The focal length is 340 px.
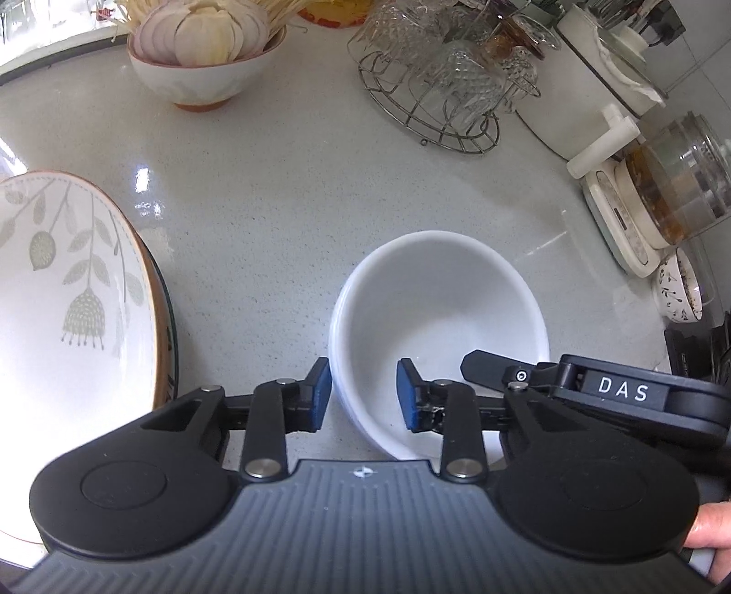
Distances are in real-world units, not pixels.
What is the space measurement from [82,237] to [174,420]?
0.412ft

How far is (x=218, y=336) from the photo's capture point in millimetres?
175

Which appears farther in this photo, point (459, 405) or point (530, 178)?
point (530, 178)

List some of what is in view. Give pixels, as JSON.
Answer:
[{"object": "leaf-patterned plate", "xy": [69, 293]}]

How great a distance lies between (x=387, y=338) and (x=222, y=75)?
0.617 feet

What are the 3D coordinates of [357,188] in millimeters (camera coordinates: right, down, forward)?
(-6, -71, 244)

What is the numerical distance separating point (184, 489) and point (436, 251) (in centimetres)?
15.4

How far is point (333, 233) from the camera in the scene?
224mm

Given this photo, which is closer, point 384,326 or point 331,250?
point 384,326

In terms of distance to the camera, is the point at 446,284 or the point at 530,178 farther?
the point at 530,178

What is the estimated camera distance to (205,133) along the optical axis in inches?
8.44

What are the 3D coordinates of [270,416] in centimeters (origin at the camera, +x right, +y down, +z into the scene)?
(-2.4, 3.3, 8.0)

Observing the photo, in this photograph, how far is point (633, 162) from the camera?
0.349 meters

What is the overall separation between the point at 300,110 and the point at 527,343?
0.241m

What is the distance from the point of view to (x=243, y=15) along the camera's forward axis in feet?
0.465

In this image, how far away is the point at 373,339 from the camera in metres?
0.179

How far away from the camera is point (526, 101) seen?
36.7 cm

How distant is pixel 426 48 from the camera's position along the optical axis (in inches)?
8.72
